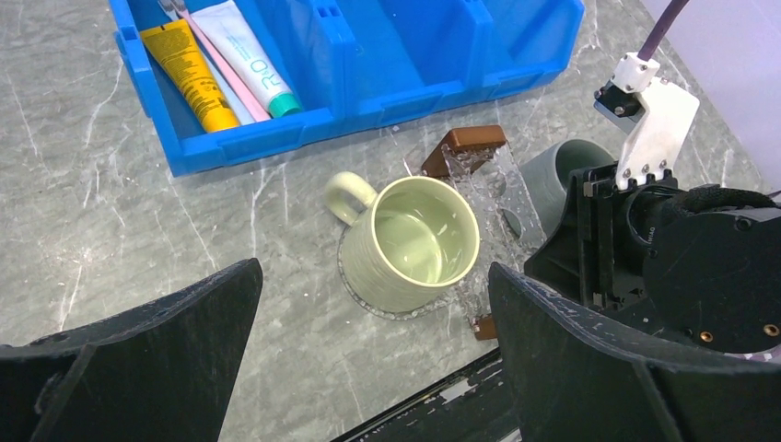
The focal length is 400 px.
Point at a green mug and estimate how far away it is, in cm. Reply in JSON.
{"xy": [411, 246], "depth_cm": 39.2}
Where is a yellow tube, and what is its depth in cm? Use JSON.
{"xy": [169, 40], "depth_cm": 37.7}
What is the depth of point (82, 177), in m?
0.329
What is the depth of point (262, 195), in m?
0.370
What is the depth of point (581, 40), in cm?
61.6
